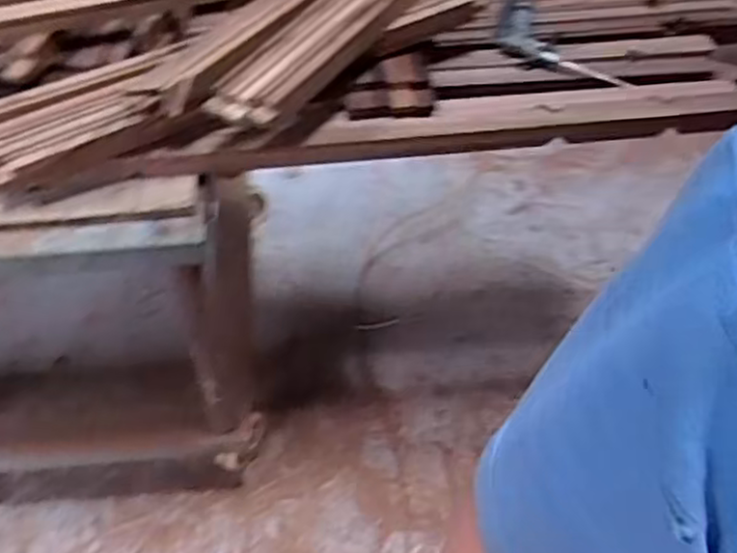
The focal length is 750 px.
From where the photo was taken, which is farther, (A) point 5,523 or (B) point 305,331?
(B) point 305,331

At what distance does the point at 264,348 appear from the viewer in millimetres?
1688

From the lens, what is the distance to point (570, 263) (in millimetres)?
1856

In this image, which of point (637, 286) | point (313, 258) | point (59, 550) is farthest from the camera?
point (313, 258)

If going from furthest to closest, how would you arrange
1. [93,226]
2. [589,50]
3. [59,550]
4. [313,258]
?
[313,258], [59,550], [589,50], [93,226]

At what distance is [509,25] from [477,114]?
20.4cm

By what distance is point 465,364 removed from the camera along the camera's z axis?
166.9 cm

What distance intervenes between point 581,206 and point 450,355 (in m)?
0.58

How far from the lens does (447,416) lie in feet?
5.22

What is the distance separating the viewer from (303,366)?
1662mm

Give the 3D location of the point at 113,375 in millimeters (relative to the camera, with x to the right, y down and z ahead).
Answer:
(-591, 230, 1712)

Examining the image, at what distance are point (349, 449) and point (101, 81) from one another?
2.937ft

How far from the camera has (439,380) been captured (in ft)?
5.39

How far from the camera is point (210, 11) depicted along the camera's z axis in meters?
1.10

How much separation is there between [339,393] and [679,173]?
3.447 feet

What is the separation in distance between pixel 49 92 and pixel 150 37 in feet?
0.59

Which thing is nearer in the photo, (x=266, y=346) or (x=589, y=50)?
(x=589, y=50)

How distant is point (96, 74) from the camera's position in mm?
986

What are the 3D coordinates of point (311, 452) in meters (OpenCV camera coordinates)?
(-0.119, 0.363, 1.550)

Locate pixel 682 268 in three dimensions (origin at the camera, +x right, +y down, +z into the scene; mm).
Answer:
(89, -2, 218)

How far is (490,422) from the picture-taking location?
1.60 m

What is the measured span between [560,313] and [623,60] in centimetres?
76.8

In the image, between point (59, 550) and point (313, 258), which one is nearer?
point (59, 550)
